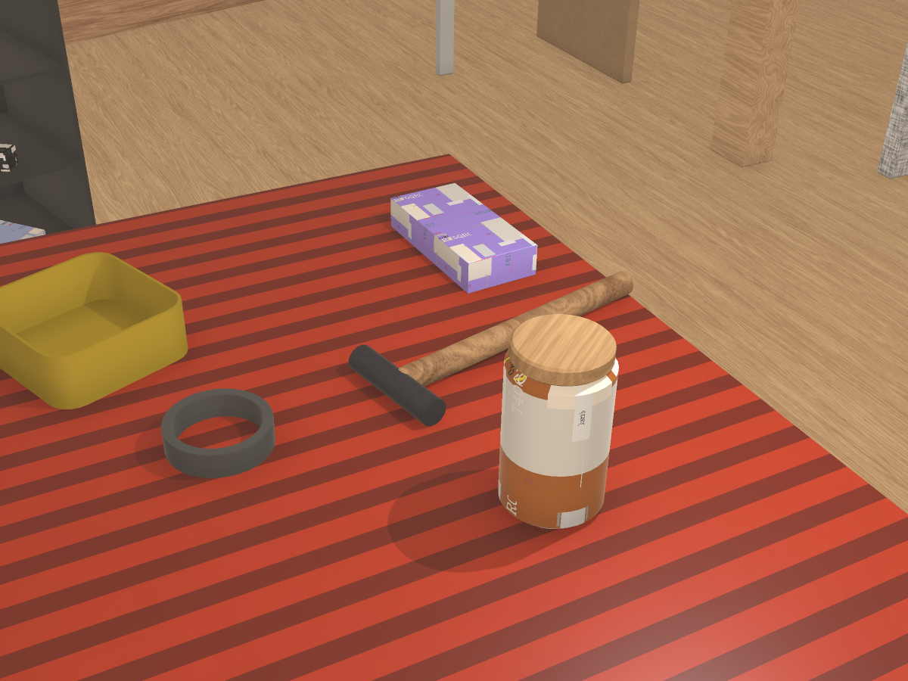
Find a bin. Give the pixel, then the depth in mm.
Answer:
(85, 318), 1133 mm

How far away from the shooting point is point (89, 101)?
12.908 ft

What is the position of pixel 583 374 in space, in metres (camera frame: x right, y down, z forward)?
(0.092, 0.024, 0.810)

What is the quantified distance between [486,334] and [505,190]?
2.360 m

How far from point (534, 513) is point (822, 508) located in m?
0.236

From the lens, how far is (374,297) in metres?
1.180

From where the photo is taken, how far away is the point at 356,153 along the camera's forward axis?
11.804ft

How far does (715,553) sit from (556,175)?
270.4cm

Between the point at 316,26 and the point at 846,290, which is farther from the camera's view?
the point at 316,26

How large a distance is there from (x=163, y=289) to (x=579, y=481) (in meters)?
0.461

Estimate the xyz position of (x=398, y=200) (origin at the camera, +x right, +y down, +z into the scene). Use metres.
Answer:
(-0.063, -0.157, 1.288)

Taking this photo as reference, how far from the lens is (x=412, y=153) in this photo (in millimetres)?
3604

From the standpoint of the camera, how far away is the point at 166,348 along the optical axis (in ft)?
3.480

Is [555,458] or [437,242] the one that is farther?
[437,242]

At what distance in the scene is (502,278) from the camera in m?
1.203

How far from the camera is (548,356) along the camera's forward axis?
821 mm

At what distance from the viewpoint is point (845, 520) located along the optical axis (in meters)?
0.903

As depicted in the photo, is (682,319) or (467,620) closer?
(467,620)
